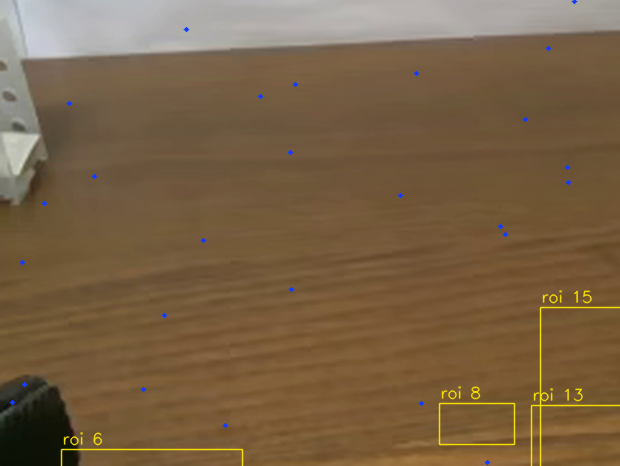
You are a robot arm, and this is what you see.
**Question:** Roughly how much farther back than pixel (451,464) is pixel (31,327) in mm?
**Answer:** about 89 mm

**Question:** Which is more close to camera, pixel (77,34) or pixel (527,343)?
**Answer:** pixel (527,343)

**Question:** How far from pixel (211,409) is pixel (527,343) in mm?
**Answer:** about 134 mm

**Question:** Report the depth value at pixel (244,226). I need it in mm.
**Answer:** about 447 mm

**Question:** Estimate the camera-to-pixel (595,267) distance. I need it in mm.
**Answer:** about 392 mm

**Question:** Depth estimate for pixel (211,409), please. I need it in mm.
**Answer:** about 347 mm

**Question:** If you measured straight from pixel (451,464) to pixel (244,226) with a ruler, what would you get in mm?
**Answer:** about 185 mm

